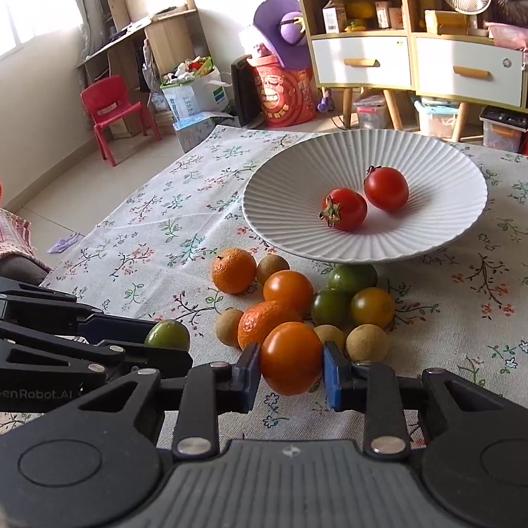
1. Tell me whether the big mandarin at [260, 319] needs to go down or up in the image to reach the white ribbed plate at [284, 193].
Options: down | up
up
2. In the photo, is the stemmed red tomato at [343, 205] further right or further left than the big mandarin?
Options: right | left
right
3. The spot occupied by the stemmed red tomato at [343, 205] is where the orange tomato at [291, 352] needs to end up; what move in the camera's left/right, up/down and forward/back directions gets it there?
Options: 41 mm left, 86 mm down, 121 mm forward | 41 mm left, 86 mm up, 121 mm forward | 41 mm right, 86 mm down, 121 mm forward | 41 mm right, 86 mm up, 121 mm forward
41 mm right, 86 mm up, 121 mm forward
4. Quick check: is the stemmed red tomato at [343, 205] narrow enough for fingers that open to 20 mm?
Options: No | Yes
No
